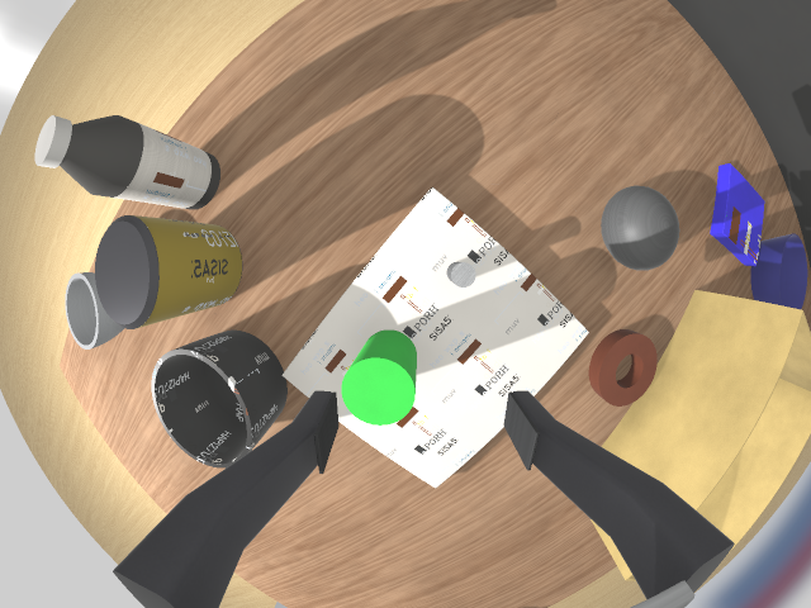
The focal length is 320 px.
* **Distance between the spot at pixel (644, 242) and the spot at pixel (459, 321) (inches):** 6
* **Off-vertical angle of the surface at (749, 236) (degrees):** 90
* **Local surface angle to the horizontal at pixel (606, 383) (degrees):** 1
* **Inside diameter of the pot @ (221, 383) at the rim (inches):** 4
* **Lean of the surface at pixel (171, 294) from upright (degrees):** 0
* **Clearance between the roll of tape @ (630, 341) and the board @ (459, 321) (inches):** 1
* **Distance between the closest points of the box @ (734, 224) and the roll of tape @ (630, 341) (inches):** 6
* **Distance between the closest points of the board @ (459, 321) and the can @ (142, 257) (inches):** 3
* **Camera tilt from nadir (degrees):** 9
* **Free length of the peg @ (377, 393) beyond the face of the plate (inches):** 3
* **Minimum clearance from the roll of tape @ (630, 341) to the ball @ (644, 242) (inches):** 2
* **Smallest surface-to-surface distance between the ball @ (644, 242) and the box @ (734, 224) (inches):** 4
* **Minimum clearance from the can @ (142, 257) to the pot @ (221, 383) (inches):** 1
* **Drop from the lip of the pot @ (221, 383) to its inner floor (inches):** 3
